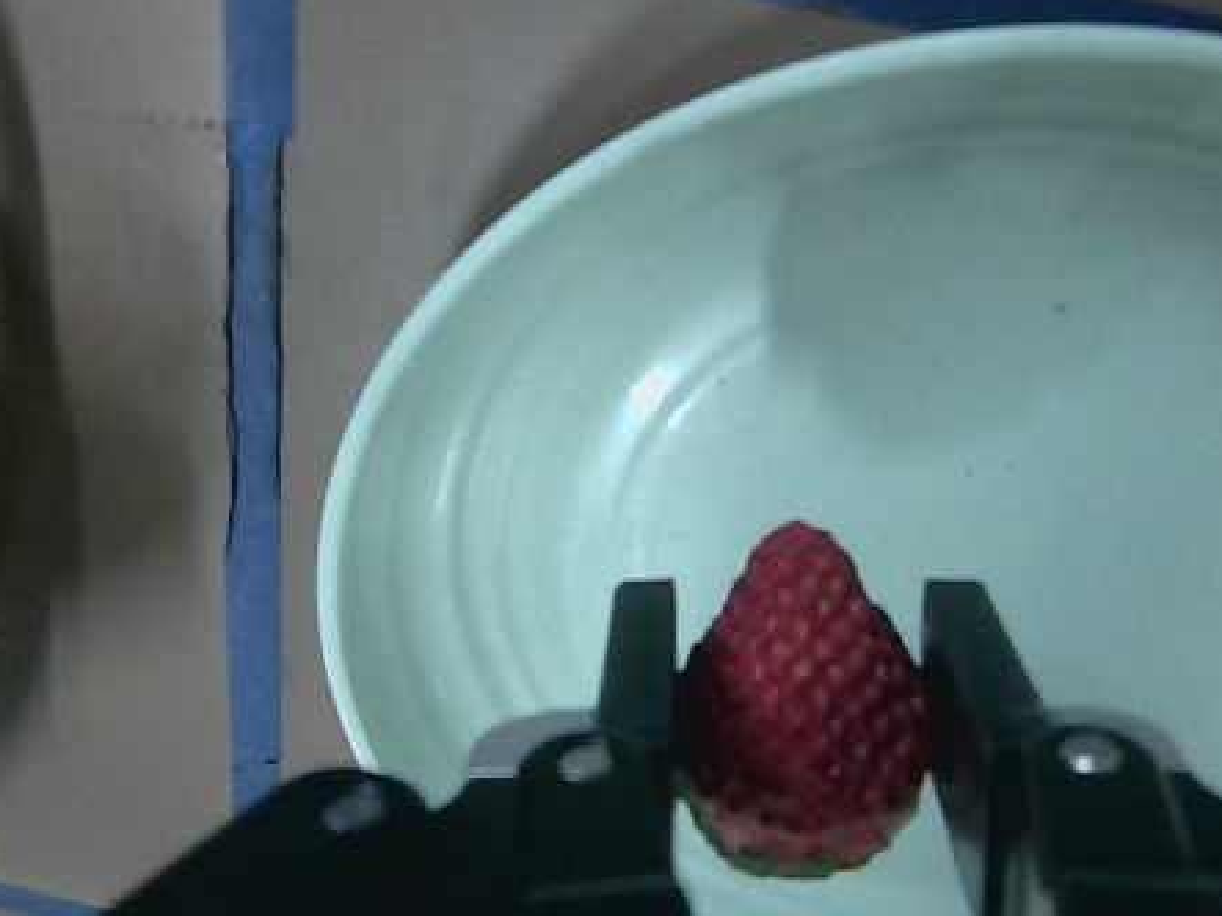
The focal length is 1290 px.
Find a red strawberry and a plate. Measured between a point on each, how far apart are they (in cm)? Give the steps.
Red strawberry: at (804, 738), depth ~ 13.5 cm
Plate: at (1151, 332), depth ~ 17.1 cm
Gap in the image plane ~ 6.5 cm
Depth gap = 17.1 - 13.5 = 3.6 cm
Total distance = sqrt(gap in the image plane**2 + depth gap**2) = sqrt(6.5**2 + 3.6**2) = 7.4 cm
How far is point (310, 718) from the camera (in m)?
0.24
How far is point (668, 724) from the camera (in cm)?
12.1
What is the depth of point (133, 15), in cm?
17.4
